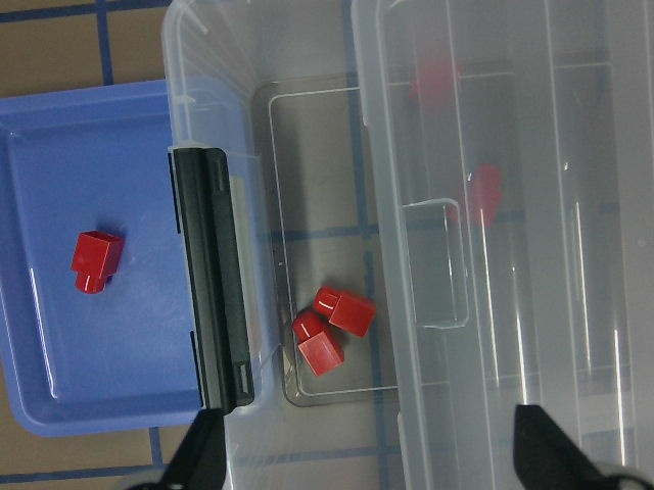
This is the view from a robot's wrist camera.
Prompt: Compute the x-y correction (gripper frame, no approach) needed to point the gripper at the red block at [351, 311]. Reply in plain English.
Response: To line the gripper up with the red block at [351, 311] in its own frame, it should move 0.5 cm right and 3.4 cm down.

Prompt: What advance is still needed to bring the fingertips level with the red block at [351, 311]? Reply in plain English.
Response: Moving straight along its axis, the tool tip reaches the level of the red block at [351, 311] after 27.7 cm.

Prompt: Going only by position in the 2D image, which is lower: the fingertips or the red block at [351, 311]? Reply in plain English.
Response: In the 2D image, the fingertips appear lower than the red block at [351, 311].

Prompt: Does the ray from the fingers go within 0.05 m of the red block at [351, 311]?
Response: Yes

